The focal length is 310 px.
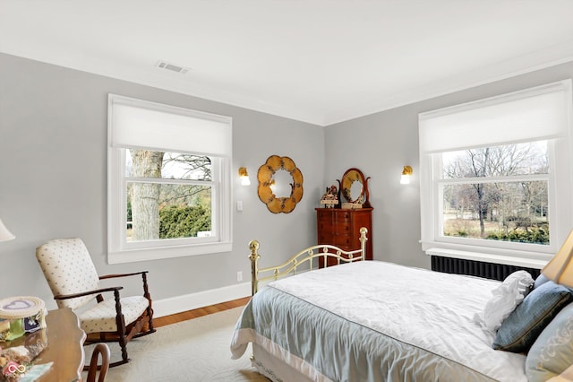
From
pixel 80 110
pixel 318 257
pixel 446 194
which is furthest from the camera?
pixel 318 257

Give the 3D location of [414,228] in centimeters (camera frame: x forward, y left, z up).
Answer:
(400, -165, -48)

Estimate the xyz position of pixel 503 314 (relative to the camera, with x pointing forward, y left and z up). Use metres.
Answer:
(1.45, -1.01, -0.57)

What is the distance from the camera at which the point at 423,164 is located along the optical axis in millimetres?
3920

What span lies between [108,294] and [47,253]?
79 centimetres

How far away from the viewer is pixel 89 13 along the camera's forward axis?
235 centimetres

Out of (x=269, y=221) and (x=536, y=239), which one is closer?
(x=536, y=239)

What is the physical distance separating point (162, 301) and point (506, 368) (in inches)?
129

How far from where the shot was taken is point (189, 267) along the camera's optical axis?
375 cm

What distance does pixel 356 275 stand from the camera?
2.60 m

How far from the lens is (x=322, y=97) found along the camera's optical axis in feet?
14.0

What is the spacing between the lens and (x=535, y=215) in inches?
126

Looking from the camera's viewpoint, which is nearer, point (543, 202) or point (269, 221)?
point (543, 202)

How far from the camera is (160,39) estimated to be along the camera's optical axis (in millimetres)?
2715

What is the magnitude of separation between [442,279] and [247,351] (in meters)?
1.73

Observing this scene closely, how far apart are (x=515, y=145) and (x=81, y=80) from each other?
451 centimetres

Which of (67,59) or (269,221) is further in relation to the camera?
(269,221)

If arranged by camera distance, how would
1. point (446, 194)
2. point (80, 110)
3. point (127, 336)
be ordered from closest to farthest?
point (127, 336) → point (80, 110) → point (446, 194)

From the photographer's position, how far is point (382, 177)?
172 inches

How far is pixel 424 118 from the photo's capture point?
389 cm

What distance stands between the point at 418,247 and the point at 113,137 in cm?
376

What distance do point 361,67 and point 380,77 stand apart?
15.5 inches

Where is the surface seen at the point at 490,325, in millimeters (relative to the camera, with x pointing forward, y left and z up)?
(1484, -969, -637)
